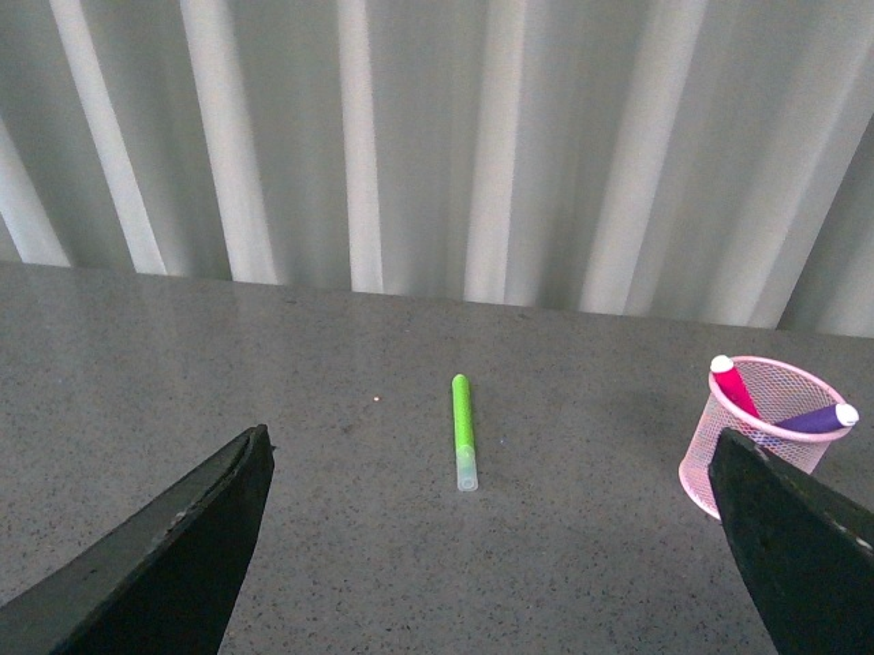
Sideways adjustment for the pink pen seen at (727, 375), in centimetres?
It comes to 20.3 cm right.
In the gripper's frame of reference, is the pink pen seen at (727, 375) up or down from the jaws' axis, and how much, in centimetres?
It's 15.3 cm down.
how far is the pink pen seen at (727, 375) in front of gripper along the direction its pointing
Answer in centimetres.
Around 24.9 cm to go.
